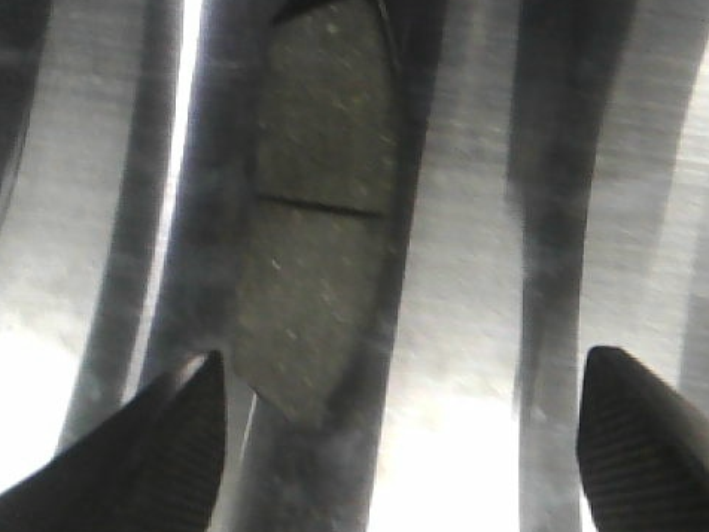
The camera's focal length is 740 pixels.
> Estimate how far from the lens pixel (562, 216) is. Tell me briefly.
18.0 centimetres from the camera.
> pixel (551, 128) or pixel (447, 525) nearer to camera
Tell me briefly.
That's pixel (551, 128).
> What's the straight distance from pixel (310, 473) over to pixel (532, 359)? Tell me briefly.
Around 6.8 centimetres.
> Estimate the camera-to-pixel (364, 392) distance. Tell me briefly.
About 19.4 centimetres from the camera.
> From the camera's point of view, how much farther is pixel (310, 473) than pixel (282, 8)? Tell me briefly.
Pixel (310, 473) is farther by 3.4 centimetres.
